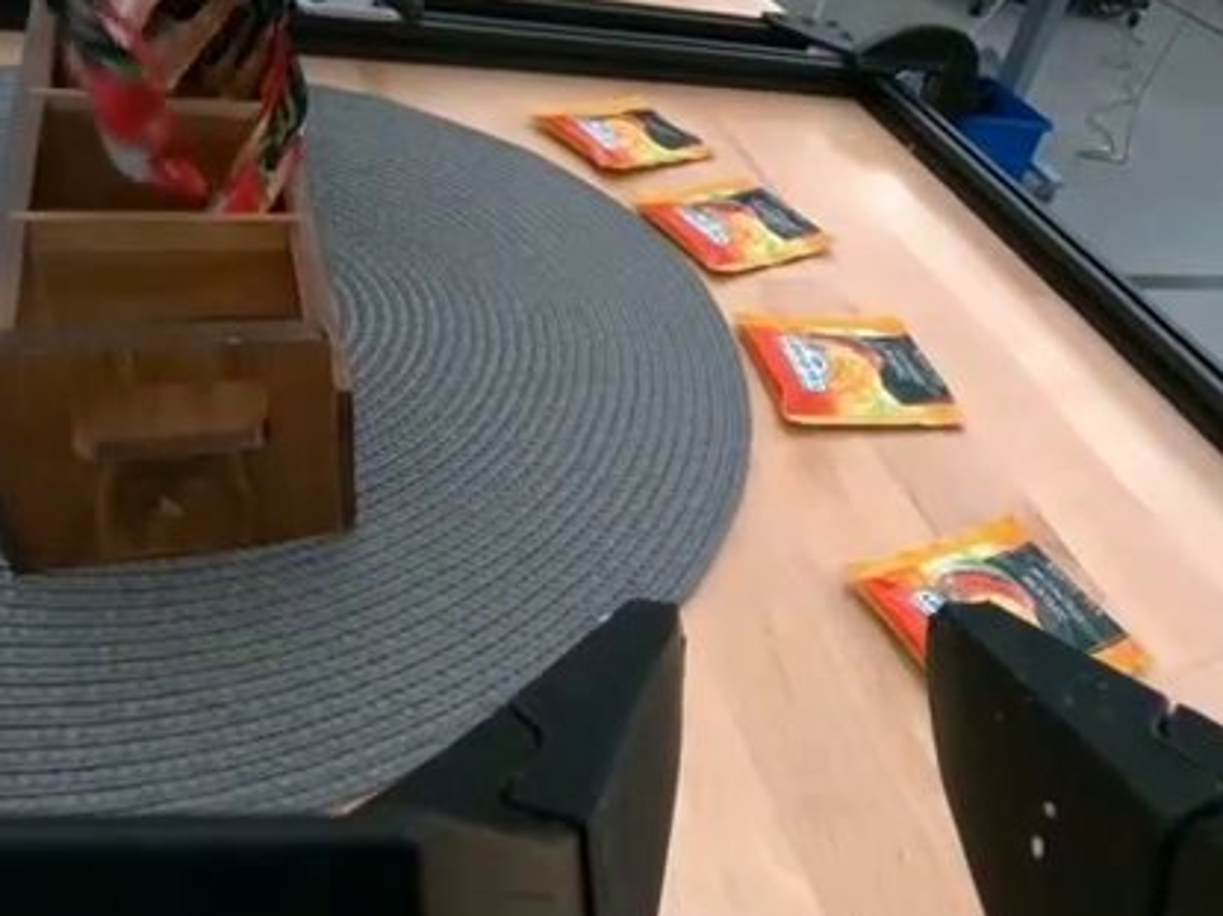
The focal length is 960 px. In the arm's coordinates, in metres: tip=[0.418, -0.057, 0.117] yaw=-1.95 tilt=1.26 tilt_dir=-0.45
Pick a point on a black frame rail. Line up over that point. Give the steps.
Black frame rail: at (1150, 366)
Spot straight below the gripper: below the image
Gap right in the image ≈ 0.210 m
Gap up in the image ≈ 0.278 m
Image right, in the arm's axes = (cos(yaw), sin(yaw)) = (cos(-1.95), sin(-1.95)) = (-0.370, -0.929)
Image up, in the arm's axes = (-sin(yaw), cos(yaw)) = (0.929, -0.370)
Move = gap right * image right + gap up * image up = 0.210 * (-0.370, -0.929) + 0.278 * (0.929, -0.370) = (0.181, -0.298) m
Goal = tip + move = (0.418, -0.057) + (0.181, -0.298) = (0.599, -0.355) m
Distance to move = sqrt(0.181^2 + (-0.298)^2) = 0.349 m
Lined up before moving (within 0.02 m)? 0.349 >= 0.02, so no
